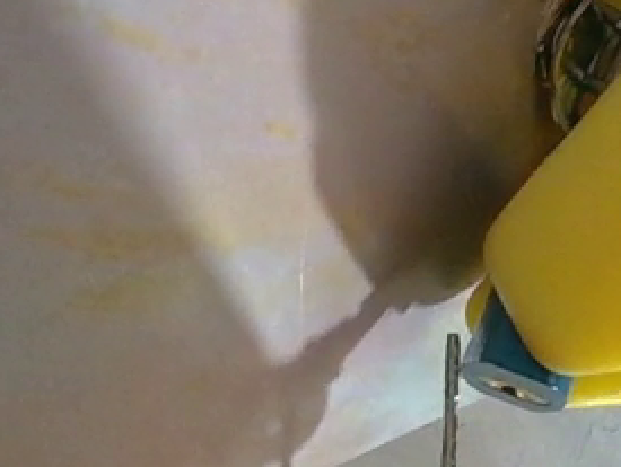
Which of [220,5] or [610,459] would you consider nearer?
[220,5]

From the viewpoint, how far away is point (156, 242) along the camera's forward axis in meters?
0.073

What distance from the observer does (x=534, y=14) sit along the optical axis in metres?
0.093

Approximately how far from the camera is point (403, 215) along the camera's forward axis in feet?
0.302

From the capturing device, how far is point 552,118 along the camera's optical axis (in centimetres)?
10.3

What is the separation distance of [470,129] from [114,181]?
0.042 meters

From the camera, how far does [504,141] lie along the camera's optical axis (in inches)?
3.91

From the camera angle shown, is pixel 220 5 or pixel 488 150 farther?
pixel 488 150

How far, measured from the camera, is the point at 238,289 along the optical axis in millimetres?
80

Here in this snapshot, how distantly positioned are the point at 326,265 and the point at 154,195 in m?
0.023

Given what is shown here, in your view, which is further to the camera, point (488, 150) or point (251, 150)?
point (488, 150)

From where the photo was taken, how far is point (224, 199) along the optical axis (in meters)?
0.076

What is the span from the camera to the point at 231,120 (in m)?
0.073

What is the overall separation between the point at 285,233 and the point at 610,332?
1.19 inches

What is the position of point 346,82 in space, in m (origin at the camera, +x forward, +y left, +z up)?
(0.080, -0.003, 0.013)

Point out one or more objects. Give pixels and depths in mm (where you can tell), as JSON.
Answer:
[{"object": "padlock", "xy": [515, 375], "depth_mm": 80}, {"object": "small silver metal clasp", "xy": [590, 57], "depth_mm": 98}, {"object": "key", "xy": [450, 459]}]

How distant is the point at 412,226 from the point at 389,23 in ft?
0.076

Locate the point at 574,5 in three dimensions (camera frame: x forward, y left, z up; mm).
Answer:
(96, -29, 25)
